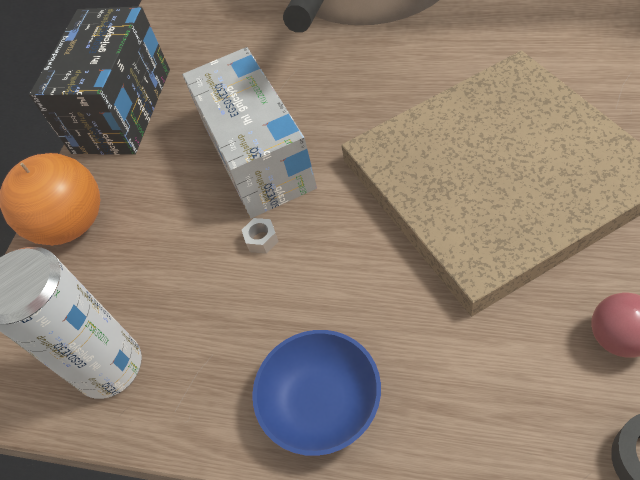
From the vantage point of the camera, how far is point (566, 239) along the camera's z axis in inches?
17.71

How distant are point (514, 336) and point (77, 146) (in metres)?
0.440

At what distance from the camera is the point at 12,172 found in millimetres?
509

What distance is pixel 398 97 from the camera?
59.0 cm

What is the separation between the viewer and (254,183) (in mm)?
503

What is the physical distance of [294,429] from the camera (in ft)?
1.378

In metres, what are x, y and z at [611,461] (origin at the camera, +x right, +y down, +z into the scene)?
(0.182, 0.138, 0.384)

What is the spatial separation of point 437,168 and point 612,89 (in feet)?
0.624

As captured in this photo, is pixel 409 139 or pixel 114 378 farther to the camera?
pixel 409 139

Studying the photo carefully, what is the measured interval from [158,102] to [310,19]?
0.242 meters

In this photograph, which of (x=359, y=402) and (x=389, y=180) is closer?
(x=359, y=402)

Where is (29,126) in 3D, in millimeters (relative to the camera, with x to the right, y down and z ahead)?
(-983, -384, 2084)

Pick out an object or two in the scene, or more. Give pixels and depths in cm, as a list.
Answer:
- bowl (316, 392): 43.4 cm

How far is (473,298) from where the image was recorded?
0.435 m

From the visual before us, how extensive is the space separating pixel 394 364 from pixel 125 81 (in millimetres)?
360

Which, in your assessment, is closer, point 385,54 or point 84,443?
point 84,443

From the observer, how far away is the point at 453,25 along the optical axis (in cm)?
63.5

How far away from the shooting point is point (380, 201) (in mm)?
515
